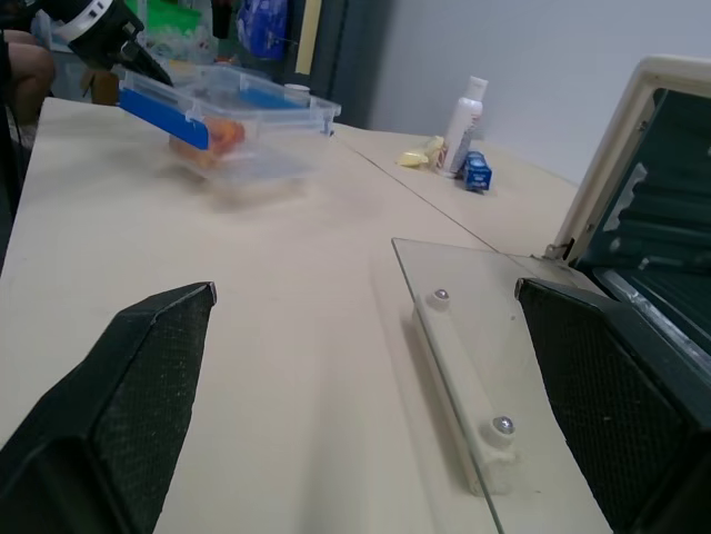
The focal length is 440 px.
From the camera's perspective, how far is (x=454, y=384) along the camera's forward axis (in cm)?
21.7

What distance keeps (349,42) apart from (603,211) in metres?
0.939

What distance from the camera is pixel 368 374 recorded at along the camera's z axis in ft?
0.790

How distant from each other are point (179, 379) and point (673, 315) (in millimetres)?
350

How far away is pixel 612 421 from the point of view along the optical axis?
68mm

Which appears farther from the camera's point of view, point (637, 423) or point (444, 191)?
point (444, 191)

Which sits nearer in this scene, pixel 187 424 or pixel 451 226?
pixel 187 424

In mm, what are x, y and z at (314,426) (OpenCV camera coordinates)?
(-16, 76, 206)

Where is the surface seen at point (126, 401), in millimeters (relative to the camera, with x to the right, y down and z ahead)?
(-31, 19, 61)

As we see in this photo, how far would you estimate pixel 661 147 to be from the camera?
31.7cm

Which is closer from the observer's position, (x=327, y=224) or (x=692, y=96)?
(x=692, y=96)

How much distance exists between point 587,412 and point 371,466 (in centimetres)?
13.6

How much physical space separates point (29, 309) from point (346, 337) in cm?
17.5

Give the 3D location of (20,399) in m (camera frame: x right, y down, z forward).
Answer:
(-0.141, 0.058, 0.186)

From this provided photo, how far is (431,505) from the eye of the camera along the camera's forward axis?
179 mm

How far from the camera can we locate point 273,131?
0.385 meters

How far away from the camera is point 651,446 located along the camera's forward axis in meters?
0.060

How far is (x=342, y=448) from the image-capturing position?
197 millimetres

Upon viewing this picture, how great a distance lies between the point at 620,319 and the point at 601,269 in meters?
0.335

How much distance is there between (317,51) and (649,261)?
1000 mm

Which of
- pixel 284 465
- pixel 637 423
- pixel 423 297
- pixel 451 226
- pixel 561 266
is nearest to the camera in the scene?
pixel 637 423

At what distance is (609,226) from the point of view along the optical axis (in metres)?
0.349

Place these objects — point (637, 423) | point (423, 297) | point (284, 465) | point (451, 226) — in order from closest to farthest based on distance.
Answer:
point (637, 423), point (284, 465), point (423, 297), point (451, 226)
